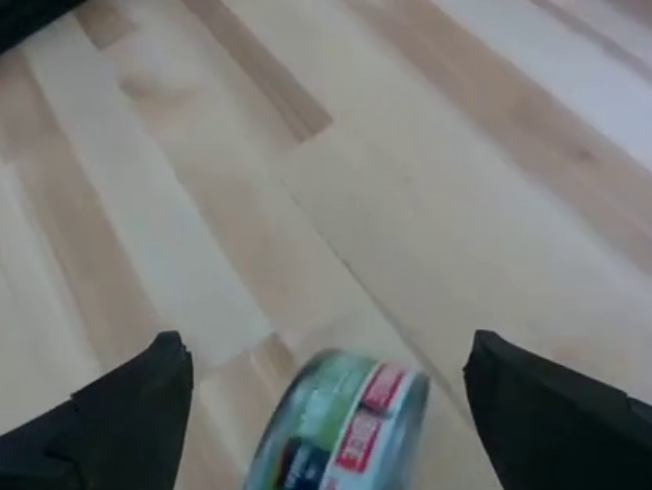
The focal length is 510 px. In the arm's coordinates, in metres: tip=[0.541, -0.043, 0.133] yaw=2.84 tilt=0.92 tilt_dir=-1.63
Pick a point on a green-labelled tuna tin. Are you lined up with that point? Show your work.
Green-labelled tuna tin: pixel (326, 484)
Going straight down, the gripper lands at: (350, 393)
Gap right in the image ≈ -0.007 m
Gap up in the image ≈ -0.022 m
Image right, in the arm's axes = (cos(yaw), sin(yaw)) = (cos(2.84), sin(2.84)) = (-0.955, 0.297)
Image up, in the arm's axes = (-sin(yaw), cos(yaw)) = (-0.297, -0.955)
Move = gap right · image right + gap up · image up = -0.007 · (-0.955, 0.297) + (-0.022) · (-0.297, -0.955) = (0.013, 0.019) m
New position = tip + move = (0.541, -0.043) + (0.013, 0.019) = (0.554, -0.024) m
Length of the move = √(0.013² + 0.019²) = 0.023 m
Lined up (within 0.02 m)? 0.023 ≥ 0.02, so no
